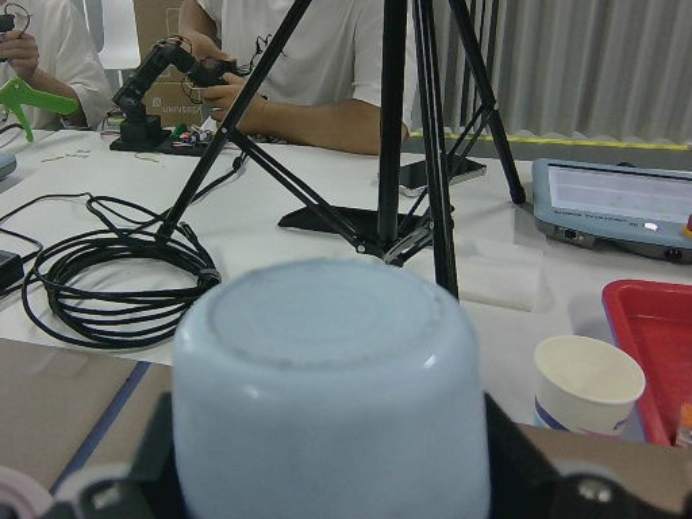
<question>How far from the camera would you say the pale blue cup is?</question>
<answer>around 3.8 inches</answer>
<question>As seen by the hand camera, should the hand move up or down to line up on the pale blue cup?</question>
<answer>up</answer>
